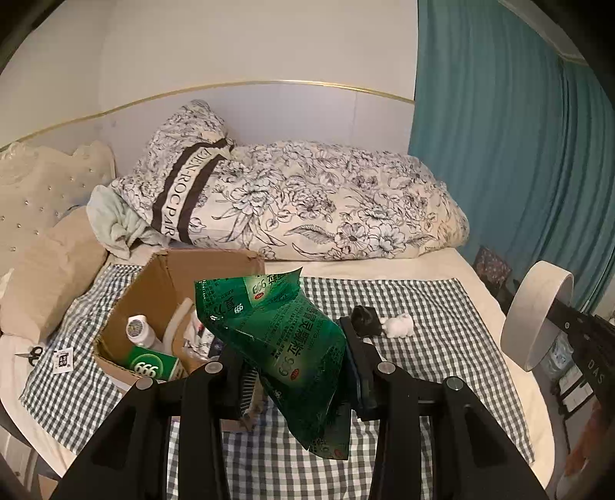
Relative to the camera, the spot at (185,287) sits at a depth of 46.7 centimeters.
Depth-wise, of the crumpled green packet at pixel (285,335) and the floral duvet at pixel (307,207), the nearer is the crumpled green packet.
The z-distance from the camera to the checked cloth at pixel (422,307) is 51.0 centimeters.
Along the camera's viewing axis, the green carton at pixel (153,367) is 27.8 centimeters out.
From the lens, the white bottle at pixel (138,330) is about 29.7 centimeters away.
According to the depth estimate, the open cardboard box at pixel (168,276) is 44.4 centimeters from the camera.
